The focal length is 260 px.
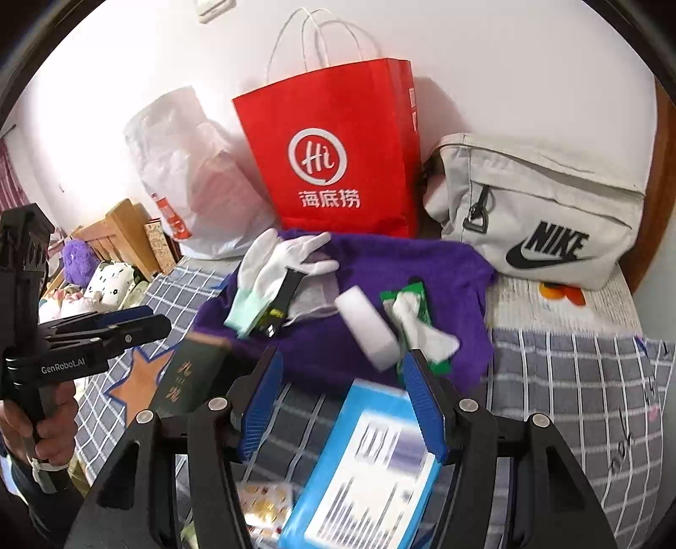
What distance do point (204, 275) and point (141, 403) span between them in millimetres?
259

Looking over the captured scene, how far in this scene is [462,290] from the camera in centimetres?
28.1

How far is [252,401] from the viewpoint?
7.8 cm

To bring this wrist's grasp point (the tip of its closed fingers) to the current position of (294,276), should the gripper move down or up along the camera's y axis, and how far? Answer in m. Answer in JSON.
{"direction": "up", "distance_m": 0.050}

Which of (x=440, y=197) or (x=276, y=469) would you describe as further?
(x=440, y=197)

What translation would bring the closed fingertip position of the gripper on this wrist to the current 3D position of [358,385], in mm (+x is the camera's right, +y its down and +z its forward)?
(11, 42, 68)

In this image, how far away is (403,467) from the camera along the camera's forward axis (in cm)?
14.5

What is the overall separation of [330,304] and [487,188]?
0.787 feet

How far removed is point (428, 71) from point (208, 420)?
0.44m

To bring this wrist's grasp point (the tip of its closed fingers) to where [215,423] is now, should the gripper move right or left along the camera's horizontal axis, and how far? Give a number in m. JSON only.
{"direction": "left", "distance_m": 0.040}

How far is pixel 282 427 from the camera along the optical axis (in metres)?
0.23

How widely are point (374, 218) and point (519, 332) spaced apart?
24.1 cm

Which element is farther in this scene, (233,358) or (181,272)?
(181,272)

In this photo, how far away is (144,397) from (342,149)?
1.456ft

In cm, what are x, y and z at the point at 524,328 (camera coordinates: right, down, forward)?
(21.4, 4.9, 25.2)

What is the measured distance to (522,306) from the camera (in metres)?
0.28

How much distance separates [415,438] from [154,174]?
480 mm

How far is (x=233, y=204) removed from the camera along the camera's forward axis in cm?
38.6

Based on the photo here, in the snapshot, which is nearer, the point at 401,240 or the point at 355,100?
the point at 355,100

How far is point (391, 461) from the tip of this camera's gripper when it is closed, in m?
0.09

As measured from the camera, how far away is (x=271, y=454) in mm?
215

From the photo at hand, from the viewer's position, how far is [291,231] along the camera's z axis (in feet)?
1.33

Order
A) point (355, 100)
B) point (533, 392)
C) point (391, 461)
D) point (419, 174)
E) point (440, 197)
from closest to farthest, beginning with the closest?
point (391, 461) → point (533, 392) → point (355, 100) → point (440, 197) → point (419, 174)

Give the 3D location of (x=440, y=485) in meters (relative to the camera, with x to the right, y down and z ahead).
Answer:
(0.085, 0.173, 0.167)

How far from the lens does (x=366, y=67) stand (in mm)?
204

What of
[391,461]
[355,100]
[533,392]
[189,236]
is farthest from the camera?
[189,236]

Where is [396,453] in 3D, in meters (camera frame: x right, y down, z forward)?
(0.037, 0.116, 0.153)
